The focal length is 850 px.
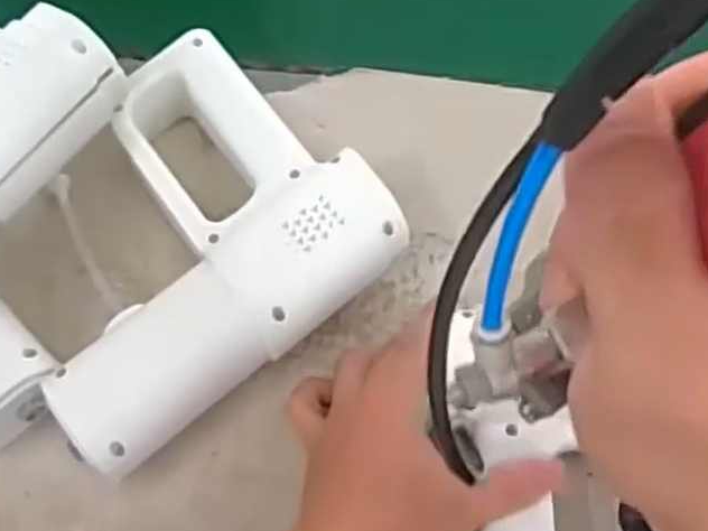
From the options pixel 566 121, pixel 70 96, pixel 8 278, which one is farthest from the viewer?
pixel 8 278

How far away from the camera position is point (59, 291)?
1.653ft

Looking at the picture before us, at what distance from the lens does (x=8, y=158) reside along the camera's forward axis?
0.418 m

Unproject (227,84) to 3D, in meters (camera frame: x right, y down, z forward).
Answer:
(-0.074, -0.106, 0.496)

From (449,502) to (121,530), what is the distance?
175 millimetres

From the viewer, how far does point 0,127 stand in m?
0.412

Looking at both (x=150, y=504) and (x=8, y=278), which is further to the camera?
(x=8, y=278)

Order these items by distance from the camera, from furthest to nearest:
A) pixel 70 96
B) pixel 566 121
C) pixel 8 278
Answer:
pixel 8 278
pixel 70 96
pixel 566 121

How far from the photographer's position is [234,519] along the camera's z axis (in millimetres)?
448

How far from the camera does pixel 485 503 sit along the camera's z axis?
0.411 metres

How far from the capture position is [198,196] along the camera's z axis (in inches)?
20.11

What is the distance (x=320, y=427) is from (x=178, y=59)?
22.9cm

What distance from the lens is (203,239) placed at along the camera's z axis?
466 millimetres

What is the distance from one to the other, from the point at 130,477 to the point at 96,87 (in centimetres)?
21.0

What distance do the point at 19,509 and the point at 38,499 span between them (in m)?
0.011

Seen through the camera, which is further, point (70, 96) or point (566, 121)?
point (70, 96)

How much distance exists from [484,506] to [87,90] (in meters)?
0.291

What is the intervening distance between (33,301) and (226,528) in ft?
0.584

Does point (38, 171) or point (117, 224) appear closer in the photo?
point (38, 171)

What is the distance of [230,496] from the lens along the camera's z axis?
453 mm

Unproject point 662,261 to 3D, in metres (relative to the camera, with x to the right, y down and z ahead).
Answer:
(0.054, -0.001, 0.151)

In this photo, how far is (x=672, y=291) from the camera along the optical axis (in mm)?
152

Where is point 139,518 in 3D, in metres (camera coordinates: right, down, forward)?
(-0.114, 0.134, 0.450)
